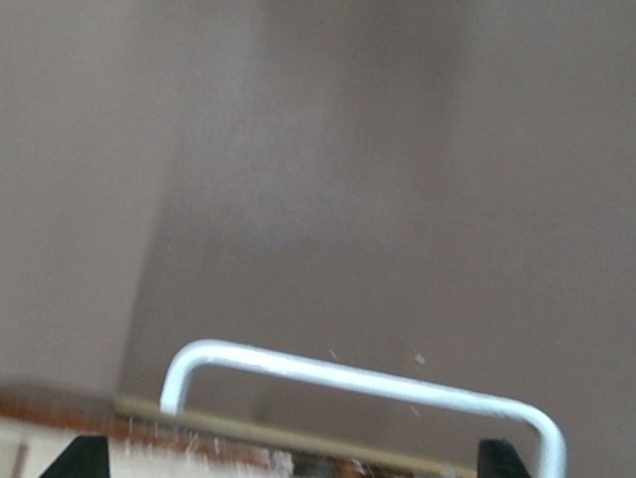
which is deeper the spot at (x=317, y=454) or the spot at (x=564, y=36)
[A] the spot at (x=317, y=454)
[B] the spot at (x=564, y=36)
B
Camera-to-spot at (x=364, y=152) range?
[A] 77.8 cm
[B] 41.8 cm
B
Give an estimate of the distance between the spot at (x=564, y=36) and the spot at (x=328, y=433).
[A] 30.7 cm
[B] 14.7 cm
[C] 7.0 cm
A
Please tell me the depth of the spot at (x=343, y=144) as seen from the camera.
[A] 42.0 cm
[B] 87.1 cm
A
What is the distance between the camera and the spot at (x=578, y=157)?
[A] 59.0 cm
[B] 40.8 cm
B
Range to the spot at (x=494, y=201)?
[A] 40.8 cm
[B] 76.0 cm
A
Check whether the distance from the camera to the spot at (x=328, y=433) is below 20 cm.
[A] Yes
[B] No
B
